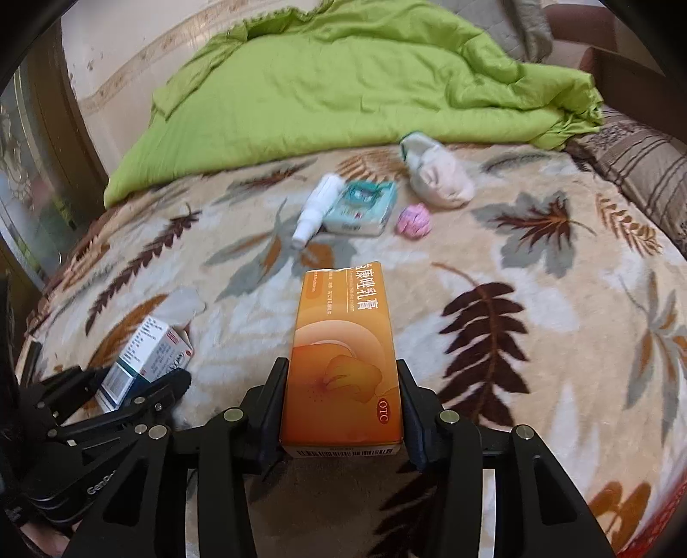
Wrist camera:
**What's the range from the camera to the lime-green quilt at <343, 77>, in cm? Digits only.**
39.8

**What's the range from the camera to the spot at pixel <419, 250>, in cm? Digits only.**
20.2

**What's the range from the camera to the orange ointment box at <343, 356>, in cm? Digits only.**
10.8

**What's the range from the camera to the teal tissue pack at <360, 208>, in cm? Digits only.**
22.9

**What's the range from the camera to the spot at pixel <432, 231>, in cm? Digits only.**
21.6

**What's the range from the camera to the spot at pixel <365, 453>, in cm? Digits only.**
8.8

